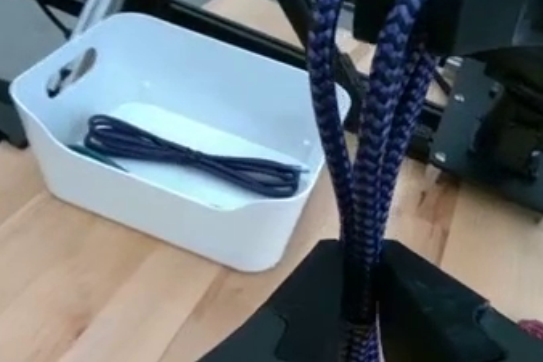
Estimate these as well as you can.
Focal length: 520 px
How far should the end effector advance along its axis to be level with the white tray seen at <191, 87>? 326 mm
What lateral offset do the fingertips have to make up to be aligned with the white tray seen at <191, 87>? 111 mm to the left
